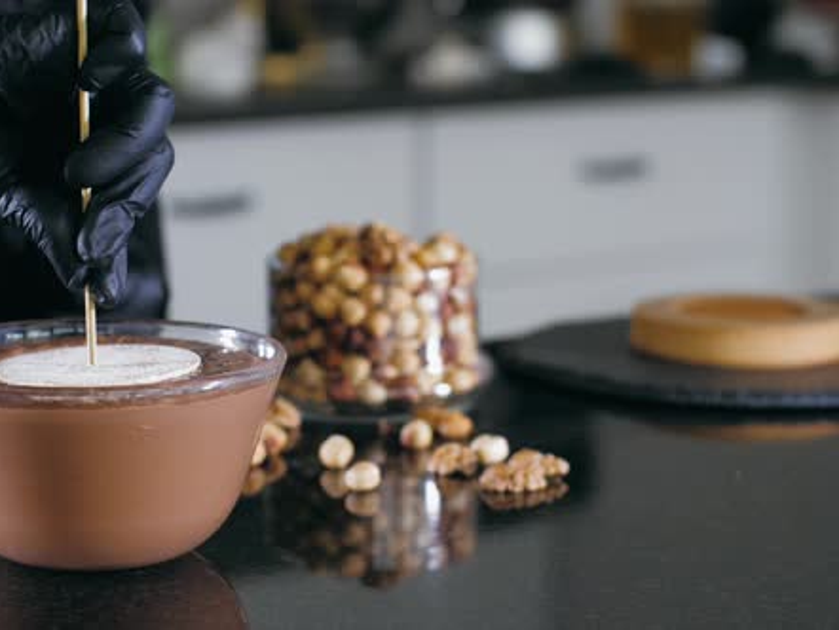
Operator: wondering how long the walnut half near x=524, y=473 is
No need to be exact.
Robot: 38 millimeters.
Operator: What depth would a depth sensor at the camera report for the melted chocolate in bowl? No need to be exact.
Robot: 886 millimeters.
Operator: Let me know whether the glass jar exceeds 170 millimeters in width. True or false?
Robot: False.
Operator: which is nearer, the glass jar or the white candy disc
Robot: The white candy disc.
